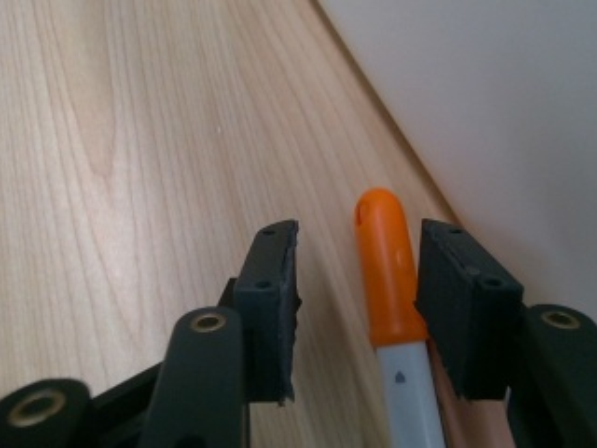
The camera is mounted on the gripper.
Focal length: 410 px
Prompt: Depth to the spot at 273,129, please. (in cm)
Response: 14.3 cm

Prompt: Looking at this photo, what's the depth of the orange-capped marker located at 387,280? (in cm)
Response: 11.5 cm

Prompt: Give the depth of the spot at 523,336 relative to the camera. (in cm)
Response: 6.6 cm

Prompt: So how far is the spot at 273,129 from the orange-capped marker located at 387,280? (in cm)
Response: 6.6 cm

